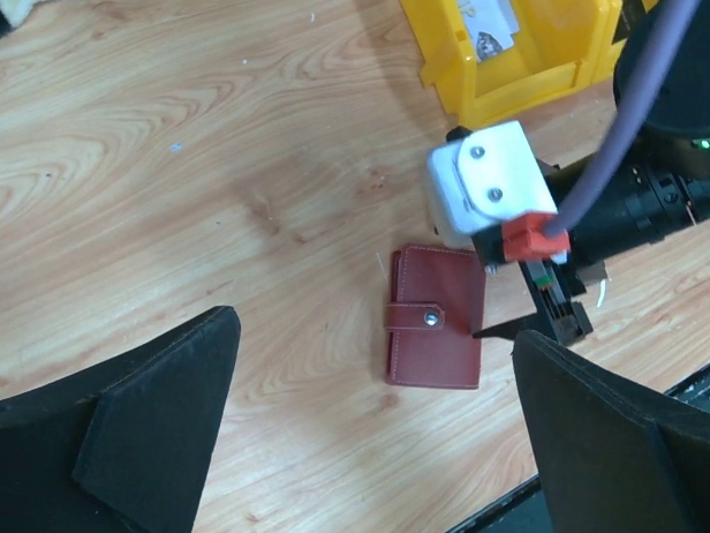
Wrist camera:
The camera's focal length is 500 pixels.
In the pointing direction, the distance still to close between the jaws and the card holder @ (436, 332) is 12.2 centimeters.
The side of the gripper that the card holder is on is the right.
